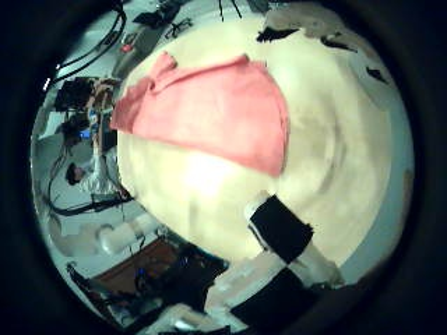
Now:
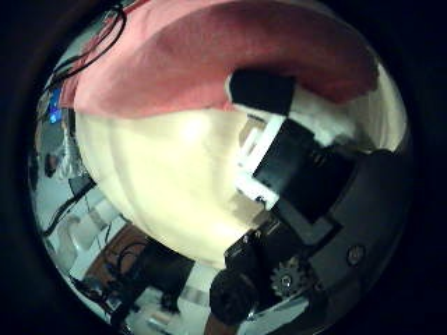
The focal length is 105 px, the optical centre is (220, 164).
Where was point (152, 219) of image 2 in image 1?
[210, 218]
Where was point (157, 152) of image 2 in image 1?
[234, 170]
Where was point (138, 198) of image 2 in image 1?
[205, 201]
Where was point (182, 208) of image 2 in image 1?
[241, 199]
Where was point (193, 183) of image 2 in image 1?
[250, 182]
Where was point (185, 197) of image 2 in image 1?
[244, 191]
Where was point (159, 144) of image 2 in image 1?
[236, 166]
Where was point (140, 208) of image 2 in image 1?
[201, 210]
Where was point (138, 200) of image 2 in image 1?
[204, 202]
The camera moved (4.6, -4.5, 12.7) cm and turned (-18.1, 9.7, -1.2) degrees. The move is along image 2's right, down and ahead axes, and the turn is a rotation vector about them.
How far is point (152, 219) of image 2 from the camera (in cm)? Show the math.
In image 1: (210, 218)
Lens distortion: too large to triangulate
Depth by eye ≈ 15.5 cm
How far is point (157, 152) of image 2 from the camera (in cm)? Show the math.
In image 1: (234, 170)
Lens distortion: too large to triangulate
Depth by eye ≈ 8.1 cm
